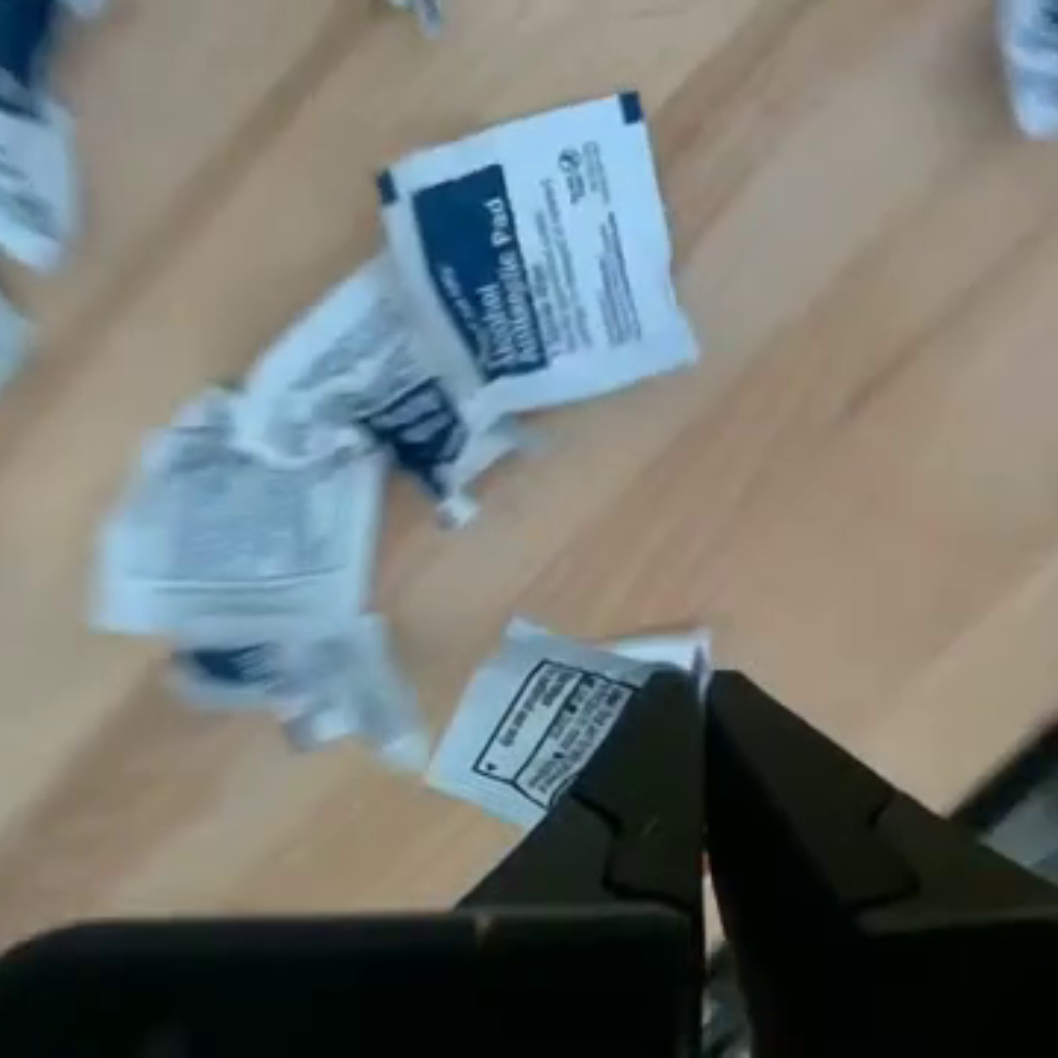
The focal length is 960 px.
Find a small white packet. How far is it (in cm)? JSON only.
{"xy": [524, 207], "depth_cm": 15.8}
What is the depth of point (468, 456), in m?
0.172
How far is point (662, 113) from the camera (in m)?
0.158
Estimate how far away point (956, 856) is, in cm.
6.3
